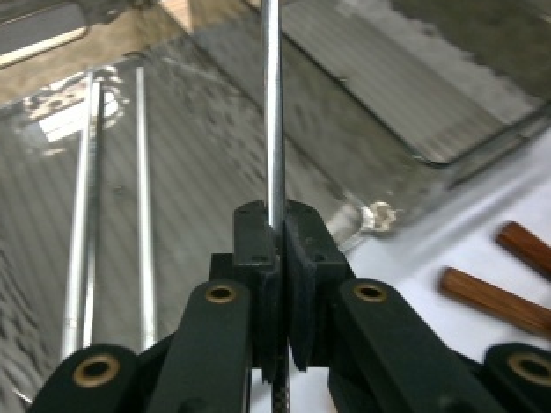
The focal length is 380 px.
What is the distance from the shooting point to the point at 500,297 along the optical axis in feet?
0.72

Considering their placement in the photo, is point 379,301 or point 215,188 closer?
point 379,301

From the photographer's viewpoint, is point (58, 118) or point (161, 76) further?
point (161, 76)

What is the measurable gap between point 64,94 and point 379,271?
0.883 ft

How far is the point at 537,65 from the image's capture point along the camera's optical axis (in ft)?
0.87

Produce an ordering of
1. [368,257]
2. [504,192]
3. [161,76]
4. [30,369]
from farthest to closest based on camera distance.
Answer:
1. [161,76]
2. [504,192]
3. [368,257]
4. [30,369]

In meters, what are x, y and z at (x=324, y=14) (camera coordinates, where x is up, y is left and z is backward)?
(0.182, -0.046, -0.366)

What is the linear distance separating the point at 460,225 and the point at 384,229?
2.24 inches

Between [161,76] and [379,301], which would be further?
[161,76]

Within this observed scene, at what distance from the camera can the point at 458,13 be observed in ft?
0.96

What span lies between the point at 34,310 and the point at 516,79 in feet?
1.13

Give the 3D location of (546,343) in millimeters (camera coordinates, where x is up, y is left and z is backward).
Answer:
(-74, -145, -218)

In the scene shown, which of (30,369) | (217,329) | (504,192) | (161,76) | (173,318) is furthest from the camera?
(161,76)

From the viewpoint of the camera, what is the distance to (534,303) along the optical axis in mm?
220

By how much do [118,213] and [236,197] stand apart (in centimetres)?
7.6

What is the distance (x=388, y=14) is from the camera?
345 millimetres

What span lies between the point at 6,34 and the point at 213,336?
29.6 cm

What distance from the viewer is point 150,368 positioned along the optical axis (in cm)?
6.2

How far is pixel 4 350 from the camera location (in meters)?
0.14

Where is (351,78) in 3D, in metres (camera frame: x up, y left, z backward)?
(0.105, -0.061, -0.320)

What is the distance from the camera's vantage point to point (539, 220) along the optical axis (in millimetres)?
260

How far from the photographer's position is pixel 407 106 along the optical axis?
306mm

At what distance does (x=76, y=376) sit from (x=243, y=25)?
0.824ft
